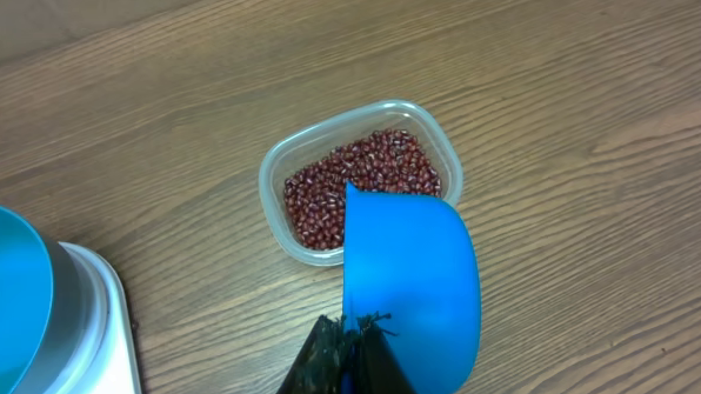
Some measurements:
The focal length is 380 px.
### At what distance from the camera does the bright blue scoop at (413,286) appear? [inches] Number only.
3.9

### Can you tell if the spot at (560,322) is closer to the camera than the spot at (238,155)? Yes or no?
Yes.

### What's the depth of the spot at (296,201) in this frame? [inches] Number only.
13.4

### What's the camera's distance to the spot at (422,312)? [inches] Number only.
3.8

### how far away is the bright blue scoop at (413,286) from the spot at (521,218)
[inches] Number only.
12.1

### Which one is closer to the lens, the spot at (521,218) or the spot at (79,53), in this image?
spot at (521,218)

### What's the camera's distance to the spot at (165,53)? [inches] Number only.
17.9

